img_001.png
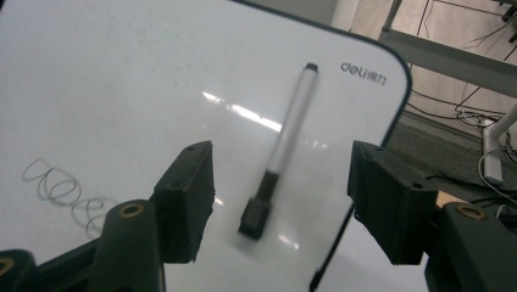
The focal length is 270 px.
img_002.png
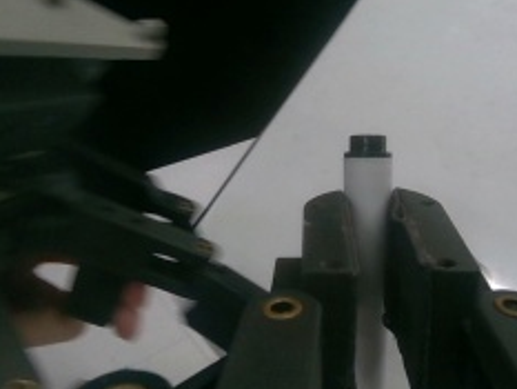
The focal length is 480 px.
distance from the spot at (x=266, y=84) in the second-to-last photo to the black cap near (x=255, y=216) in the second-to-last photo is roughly 9.1cm
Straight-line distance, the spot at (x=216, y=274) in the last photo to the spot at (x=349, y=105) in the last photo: 18.3cm.
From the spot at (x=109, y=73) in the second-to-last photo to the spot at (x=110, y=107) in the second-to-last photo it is 3.1cm.
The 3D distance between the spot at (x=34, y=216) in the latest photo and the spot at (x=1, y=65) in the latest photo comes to 4.7cm.
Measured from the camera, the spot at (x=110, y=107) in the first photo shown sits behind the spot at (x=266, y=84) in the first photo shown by 3.6cm.
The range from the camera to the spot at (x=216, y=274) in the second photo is 17.4cm.
